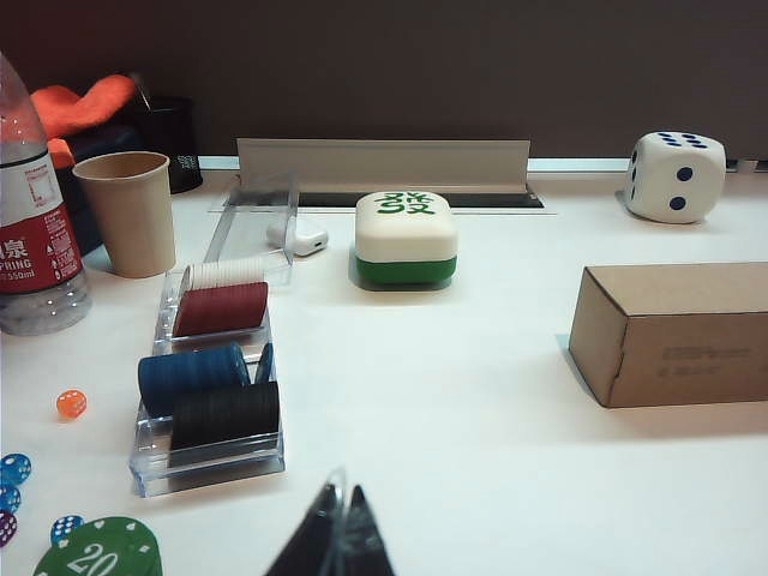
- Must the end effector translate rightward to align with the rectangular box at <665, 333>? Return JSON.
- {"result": true}
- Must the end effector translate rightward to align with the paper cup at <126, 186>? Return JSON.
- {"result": false}
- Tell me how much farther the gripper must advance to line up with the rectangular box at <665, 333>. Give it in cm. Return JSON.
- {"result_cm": 20.0}
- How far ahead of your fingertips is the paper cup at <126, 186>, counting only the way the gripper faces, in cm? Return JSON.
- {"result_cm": 35.5}
